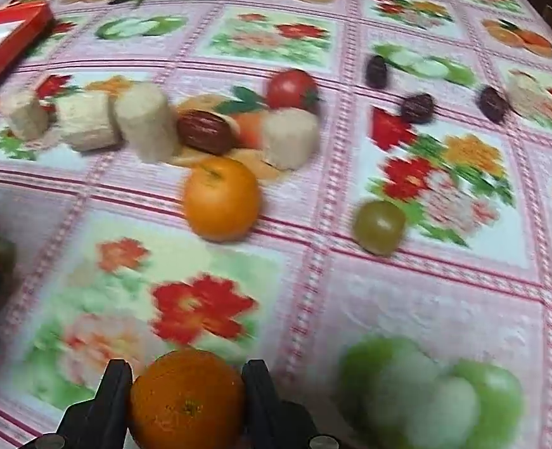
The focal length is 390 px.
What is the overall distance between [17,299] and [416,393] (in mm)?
177

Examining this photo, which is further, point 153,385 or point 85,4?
point 85,4

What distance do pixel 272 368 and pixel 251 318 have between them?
0.022 meters

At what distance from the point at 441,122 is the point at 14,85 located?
321 millimetres

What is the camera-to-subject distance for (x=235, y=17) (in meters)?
0.305

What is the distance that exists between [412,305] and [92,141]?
0.581 feet

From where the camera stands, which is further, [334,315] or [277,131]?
[277,131]

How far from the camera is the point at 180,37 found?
0.926 feet

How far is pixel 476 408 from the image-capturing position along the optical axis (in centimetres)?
12.9

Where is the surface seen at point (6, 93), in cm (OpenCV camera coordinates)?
(-21.0, -11.6, 24.9)

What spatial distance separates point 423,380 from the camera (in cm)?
13.7

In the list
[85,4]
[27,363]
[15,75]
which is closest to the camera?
[27,363]

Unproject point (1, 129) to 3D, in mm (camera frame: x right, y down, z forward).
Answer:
(-188, -75, 220)

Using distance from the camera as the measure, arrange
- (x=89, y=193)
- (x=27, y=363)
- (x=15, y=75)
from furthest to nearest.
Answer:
(x=15, y=75) → (x=89, y=193) → (x=27, y=363)

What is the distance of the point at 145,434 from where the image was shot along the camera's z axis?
0.086 metres

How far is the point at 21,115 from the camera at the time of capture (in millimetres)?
194

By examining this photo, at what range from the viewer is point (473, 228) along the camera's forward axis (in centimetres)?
18.1

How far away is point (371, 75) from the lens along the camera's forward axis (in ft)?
0.783

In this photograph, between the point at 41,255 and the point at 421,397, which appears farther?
the point at 41,255

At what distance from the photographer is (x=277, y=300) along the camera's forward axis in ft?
0.510

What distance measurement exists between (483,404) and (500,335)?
0.032 meters

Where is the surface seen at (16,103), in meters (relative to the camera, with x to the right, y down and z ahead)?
(-0.155, -0.082, 0.195)

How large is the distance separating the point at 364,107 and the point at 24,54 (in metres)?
0.305
